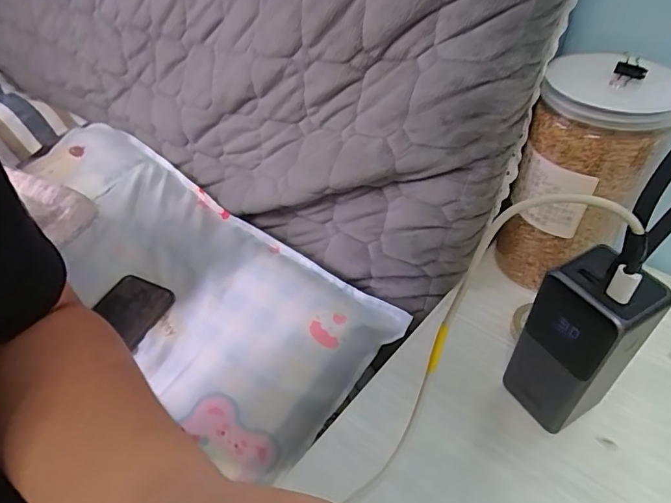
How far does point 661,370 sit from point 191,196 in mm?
529

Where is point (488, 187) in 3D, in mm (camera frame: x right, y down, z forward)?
(124, -51, 370)

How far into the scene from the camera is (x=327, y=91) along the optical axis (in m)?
0.427

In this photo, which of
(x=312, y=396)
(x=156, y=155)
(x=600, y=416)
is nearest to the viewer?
(x=600, y=416)

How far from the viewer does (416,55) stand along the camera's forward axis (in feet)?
1.180

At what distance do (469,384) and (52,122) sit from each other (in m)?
0.710

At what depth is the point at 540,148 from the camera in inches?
13.61

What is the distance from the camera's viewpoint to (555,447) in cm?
31.6

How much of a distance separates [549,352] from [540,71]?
0.656 ft

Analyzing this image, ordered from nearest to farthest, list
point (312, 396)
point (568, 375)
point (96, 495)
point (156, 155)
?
point (96, 495) < point (568, 375) < point (312, 396) < point (156, 155)

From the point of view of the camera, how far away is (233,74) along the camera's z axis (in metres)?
0.491

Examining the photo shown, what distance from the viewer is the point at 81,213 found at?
1.476 ft

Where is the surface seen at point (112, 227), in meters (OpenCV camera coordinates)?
(-0.270, -0.028, 0.574)

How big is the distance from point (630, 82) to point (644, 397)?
23.6 cm

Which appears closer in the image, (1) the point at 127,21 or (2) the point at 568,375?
(2) the point at 568,375

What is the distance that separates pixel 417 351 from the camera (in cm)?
37.7

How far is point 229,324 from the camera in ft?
1.459

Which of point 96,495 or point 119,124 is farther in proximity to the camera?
point 119,124

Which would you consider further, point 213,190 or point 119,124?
point 119,124

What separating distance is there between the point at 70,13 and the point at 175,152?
0.269m

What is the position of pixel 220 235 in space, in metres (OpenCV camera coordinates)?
(-0.131, -0.017, 0.536)

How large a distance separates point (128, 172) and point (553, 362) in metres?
0.542

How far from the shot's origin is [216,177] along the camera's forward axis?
60.3 centimetres
